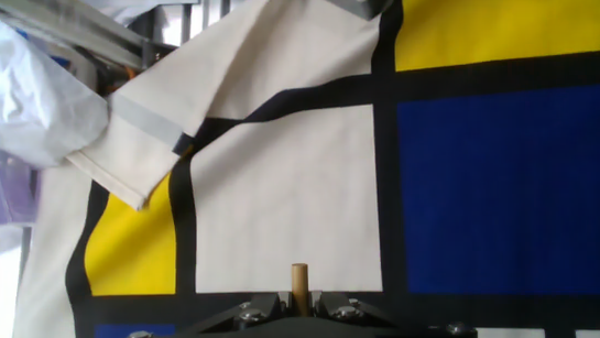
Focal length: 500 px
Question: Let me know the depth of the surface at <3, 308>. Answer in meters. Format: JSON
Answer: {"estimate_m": 0.492}

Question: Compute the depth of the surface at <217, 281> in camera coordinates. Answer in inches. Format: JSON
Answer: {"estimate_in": 17.2}

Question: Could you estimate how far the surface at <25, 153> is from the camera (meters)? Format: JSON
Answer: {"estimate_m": 0.460}

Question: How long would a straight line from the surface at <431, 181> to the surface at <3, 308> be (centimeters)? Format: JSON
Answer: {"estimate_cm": 42.4}

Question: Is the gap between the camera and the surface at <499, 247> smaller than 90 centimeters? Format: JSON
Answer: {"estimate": true}

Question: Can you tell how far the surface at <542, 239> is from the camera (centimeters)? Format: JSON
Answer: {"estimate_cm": 37.5}

